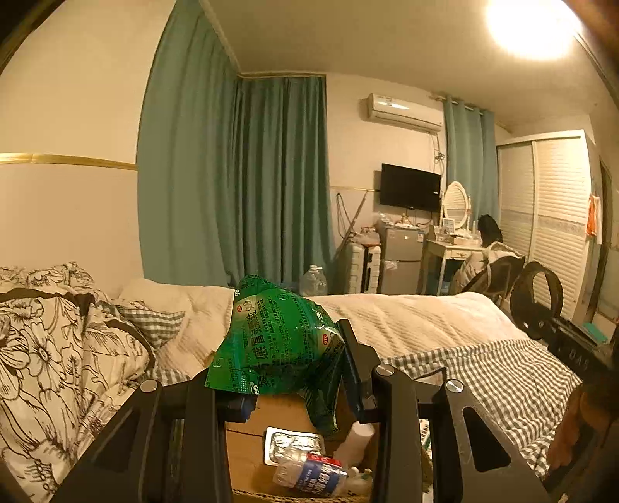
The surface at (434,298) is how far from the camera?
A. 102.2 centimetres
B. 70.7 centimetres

B. 70.7 centimetres

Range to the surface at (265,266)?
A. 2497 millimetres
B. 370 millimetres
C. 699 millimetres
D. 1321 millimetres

A. 2497 millimetres

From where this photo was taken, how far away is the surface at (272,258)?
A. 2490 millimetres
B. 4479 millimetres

A. 2490 millimetres

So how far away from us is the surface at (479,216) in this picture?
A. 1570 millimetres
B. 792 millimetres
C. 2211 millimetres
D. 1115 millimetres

C. 2211 millimetres

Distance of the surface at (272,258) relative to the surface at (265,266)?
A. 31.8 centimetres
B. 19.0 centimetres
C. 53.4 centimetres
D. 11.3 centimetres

D. 11.3 centimetres

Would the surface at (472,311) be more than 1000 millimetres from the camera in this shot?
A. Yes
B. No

B. No

